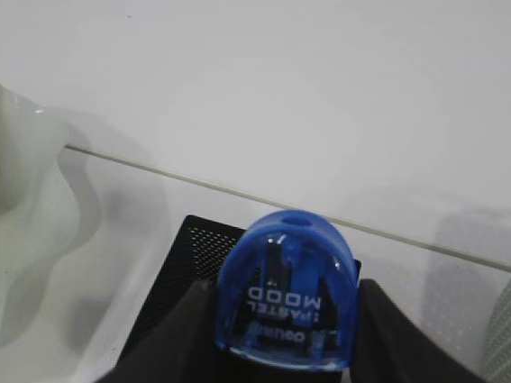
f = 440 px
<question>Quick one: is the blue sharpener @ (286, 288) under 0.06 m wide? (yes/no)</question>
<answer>yes</answer>
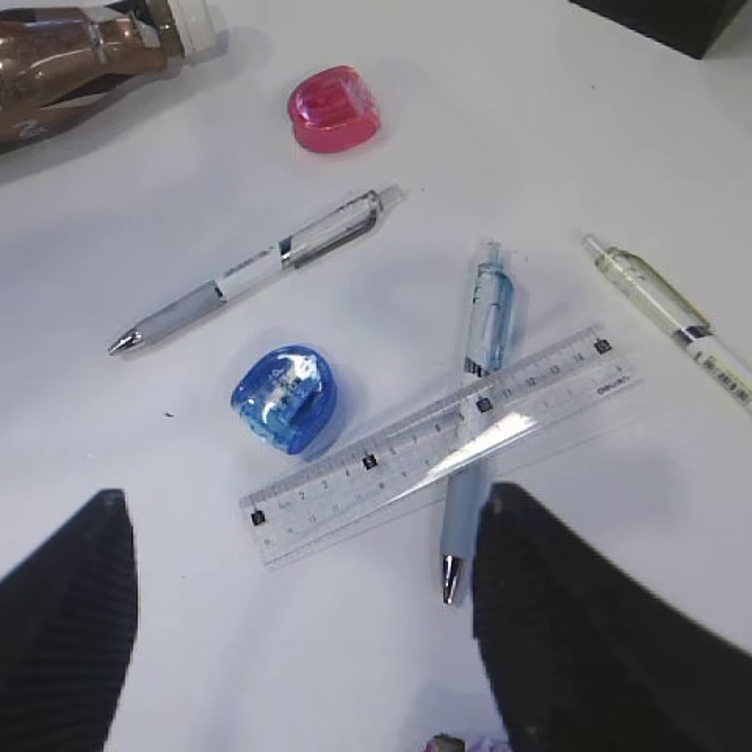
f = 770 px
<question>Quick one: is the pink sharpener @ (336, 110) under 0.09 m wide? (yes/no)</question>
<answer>yes</answer>
